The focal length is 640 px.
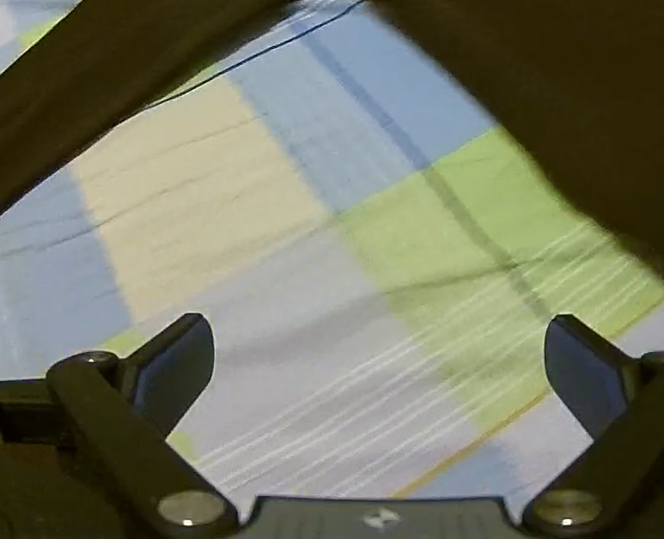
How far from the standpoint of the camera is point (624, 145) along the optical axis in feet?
1.346

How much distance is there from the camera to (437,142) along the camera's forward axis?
1.431ft

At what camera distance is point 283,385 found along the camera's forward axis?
0.380m

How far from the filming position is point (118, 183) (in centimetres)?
45.3

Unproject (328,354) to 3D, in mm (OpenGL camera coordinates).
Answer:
(-2, -51, -384)

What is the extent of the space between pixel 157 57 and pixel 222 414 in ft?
0.967

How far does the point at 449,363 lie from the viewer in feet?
1.219

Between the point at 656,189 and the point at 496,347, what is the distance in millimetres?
156

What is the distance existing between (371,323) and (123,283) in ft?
0.547

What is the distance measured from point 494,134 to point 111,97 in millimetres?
298

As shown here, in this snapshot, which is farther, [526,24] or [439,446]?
[526,24]

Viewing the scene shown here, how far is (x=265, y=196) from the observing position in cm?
43.6

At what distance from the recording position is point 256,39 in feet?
1.641

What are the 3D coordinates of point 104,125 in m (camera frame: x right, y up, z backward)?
(-0.179, 0.107, -0.475)

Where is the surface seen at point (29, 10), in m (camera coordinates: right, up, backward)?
(-0.307, 0.245, -0.557)

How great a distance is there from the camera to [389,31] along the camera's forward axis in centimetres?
48.6

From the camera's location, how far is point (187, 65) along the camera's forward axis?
19.52 inches

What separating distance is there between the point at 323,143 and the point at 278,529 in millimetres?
401

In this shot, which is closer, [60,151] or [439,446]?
[439,446]

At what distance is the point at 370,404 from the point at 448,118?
20.8 centimetres
